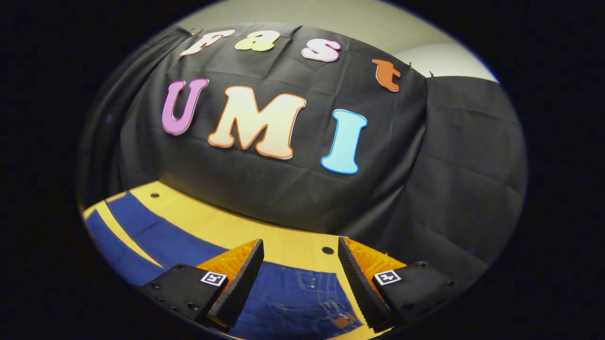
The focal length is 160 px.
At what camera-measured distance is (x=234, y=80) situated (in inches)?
18.86

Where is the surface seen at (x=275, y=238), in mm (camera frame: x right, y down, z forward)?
(-112, 295, 547)

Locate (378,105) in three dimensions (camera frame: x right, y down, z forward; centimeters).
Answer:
(38.0, -39.2, 62.2)

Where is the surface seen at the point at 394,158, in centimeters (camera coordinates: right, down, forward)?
(48.2, -8.9, 69.1)

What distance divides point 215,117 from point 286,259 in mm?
663

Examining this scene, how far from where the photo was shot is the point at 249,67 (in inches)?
19.11

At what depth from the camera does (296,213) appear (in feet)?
2.120

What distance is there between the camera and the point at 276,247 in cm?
48.7

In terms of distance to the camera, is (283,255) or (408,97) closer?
(283,255)

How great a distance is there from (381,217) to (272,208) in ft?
2.047

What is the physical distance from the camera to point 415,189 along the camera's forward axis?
2.283ft

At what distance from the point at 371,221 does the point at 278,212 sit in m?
0.528

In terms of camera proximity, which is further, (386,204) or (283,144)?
(386,204)

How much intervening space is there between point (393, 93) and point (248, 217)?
1067 millimetres

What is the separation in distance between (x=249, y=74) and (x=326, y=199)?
719 mm

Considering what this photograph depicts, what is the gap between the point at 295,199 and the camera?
0.628 metres

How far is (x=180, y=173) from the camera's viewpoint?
541mm

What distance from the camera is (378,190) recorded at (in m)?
0.721

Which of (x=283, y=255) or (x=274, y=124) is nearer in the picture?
(x=283, y=255)

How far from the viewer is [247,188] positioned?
588 mm

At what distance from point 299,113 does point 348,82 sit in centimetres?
31.5
